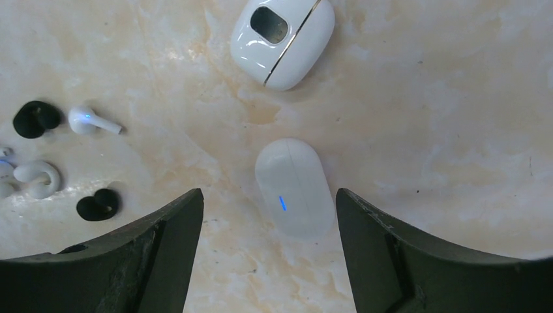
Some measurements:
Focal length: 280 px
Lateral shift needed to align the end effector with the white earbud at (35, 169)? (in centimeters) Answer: 16.4cm to the left.
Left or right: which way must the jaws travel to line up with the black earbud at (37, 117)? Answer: Left.
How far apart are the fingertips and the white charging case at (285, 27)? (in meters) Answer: 0.085m.
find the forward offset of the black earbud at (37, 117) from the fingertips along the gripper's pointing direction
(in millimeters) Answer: 58mm.
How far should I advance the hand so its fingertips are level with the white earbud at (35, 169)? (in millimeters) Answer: 39mm.
